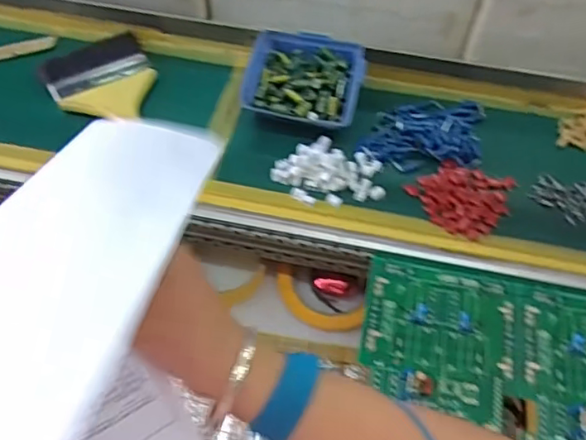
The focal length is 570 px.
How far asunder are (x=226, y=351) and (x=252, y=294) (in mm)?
255

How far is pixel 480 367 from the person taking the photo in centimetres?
42.7

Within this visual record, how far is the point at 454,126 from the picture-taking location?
516 millimetres

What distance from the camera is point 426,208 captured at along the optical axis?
0.481 metres

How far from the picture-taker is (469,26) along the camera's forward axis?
24.11 inches

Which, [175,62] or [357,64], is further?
[175,62]

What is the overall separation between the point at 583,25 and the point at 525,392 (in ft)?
1.274

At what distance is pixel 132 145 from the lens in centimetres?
25.5

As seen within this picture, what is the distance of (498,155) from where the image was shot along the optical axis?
0.518m

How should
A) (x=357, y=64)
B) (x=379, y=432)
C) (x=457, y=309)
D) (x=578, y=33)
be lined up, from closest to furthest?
(x=379, y=432), (x=457, y=309), (x=357, y=64), (x=578, y=33)

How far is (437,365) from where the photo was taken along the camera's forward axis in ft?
1.404

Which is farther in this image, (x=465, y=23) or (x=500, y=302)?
(x=465, y=23)

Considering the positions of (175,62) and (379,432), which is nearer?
(379,432)

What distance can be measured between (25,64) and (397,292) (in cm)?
43.2

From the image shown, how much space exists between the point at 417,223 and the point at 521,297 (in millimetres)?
101

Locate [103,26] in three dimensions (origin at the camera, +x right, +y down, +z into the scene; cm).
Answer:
(-19.7, -20.2, 59.1)

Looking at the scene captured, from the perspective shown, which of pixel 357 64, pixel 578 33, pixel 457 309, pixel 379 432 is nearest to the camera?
pixel 379 432

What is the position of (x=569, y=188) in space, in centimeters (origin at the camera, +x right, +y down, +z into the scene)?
(24.3, -2.7, 49.7)

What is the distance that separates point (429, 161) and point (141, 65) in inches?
11.60

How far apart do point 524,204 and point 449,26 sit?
0.761ft

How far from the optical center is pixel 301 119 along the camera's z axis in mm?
510

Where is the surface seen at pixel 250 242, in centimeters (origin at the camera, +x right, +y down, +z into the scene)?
(-3.7, 2.0, 49.2)

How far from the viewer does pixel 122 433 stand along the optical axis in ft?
0.930
